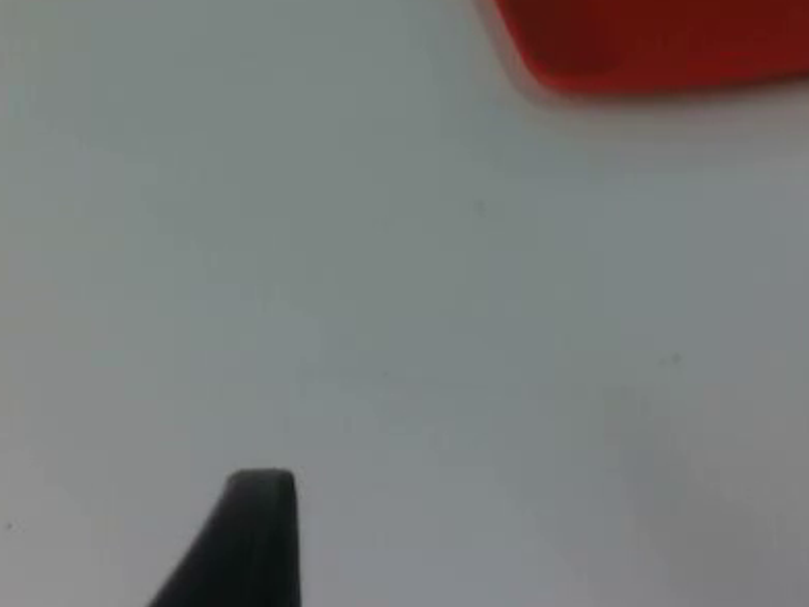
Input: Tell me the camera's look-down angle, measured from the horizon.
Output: About 55°.
